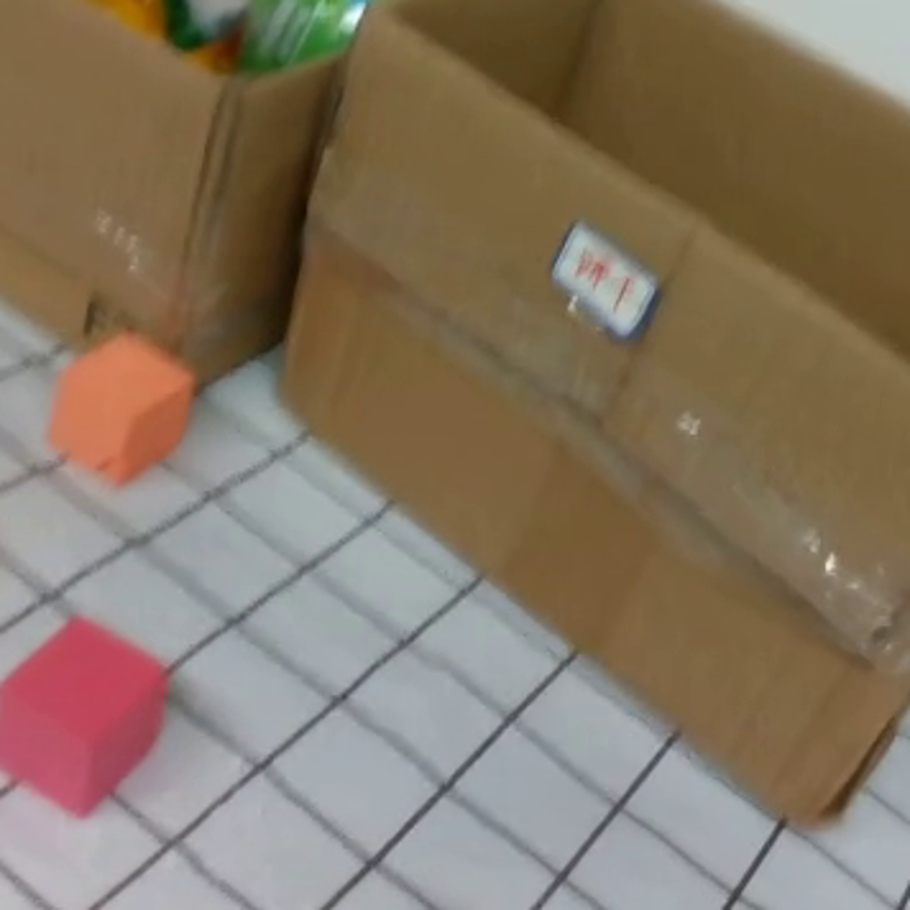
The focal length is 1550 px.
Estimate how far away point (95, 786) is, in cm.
46.6
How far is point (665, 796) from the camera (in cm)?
54.8
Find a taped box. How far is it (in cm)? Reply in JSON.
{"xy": [722, 463], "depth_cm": 49.7}
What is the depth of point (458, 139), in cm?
52.3
